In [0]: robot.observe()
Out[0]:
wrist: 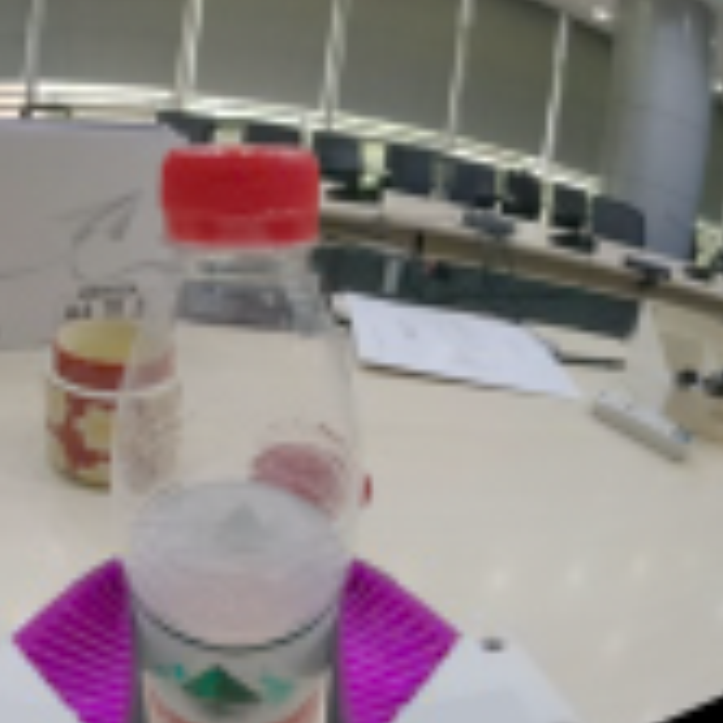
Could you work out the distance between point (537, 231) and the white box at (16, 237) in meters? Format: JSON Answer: {"value_m": 2.32}
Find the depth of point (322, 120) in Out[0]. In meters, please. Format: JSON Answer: {"value_m": 5.02}
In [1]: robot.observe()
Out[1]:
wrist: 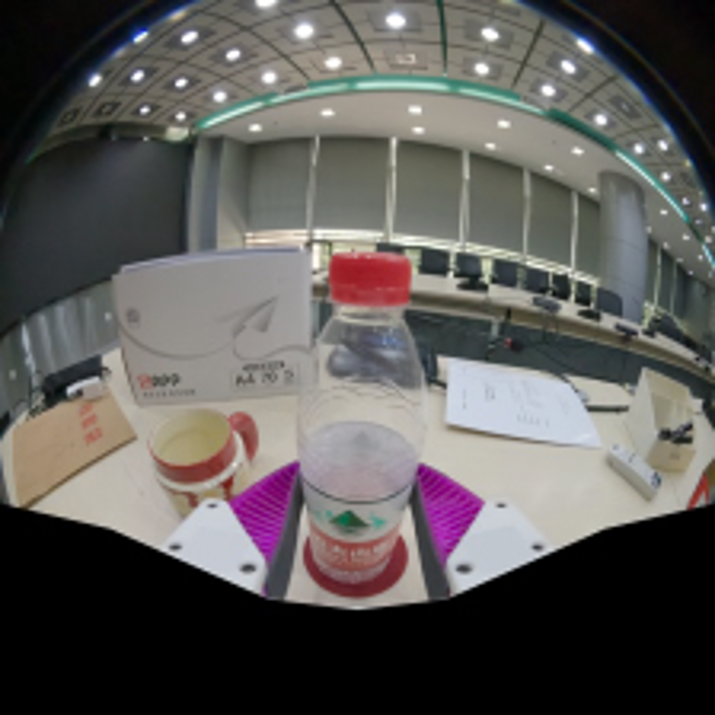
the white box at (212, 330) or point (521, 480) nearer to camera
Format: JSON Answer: {"value": "point (521, 480)"}
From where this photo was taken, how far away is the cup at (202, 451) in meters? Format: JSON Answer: {"value_m": 0.18}
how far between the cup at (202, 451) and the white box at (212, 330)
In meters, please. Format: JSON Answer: {"value_m": 0.22}
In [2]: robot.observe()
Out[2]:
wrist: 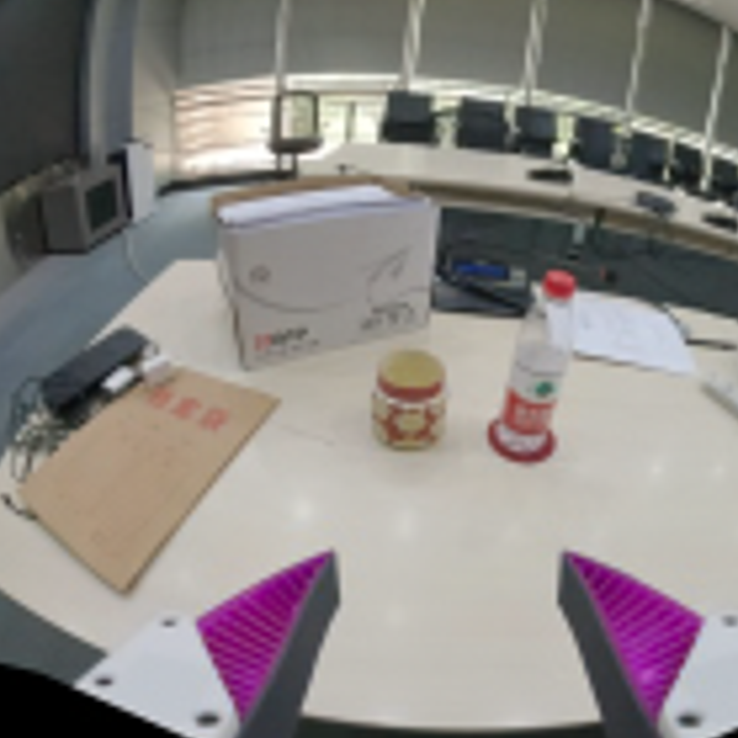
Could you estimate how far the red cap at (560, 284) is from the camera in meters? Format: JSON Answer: {"value_m": 0.43}
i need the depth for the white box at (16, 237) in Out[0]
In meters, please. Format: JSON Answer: {"value_m": 0.44}
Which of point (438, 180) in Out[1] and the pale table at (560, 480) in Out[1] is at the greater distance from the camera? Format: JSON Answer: {"value": "point (438, 180) in Out[1]"}
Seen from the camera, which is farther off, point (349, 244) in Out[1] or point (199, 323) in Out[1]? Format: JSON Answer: {"value": "point (349, 244) in Out[1]"}
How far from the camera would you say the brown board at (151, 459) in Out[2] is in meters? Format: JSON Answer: {"value_m": 0.53}
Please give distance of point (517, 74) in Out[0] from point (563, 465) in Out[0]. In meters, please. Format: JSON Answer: {"value_m": 6.13}
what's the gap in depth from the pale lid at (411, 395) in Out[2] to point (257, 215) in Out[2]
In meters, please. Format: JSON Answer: {"value_m": 0.14}
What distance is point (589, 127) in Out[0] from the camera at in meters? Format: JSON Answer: {"value_m": 6.06}
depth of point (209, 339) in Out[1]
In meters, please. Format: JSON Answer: {"value_m": 0.35}
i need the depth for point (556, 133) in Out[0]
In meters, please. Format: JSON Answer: {"value_m": 5.94}
